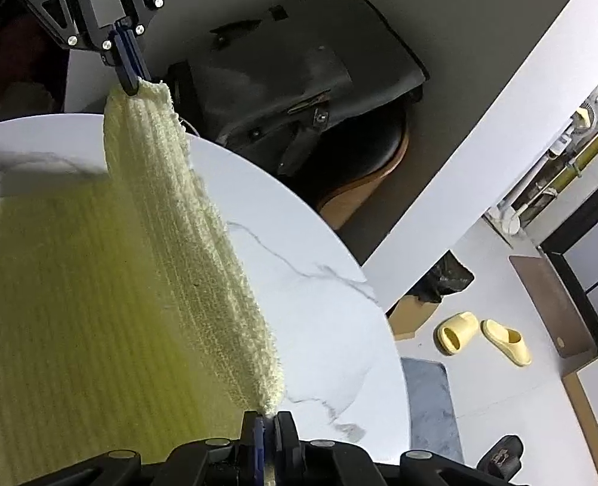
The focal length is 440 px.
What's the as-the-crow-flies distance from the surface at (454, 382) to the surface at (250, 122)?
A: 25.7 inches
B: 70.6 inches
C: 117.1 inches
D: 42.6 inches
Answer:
D
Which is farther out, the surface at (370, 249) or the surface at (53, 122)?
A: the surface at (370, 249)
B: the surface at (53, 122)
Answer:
A
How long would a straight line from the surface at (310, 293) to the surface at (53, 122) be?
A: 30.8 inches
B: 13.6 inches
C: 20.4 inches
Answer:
B
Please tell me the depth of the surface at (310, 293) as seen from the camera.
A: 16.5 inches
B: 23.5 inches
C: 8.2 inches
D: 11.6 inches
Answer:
A
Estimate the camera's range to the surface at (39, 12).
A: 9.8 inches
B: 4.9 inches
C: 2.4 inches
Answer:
A
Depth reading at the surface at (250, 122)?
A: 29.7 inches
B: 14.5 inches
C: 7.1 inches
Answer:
A
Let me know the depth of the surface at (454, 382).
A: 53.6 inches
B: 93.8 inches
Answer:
A
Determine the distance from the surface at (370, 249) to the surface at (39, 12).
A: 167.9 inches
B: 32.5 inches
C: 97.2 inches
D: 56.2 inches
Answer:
B
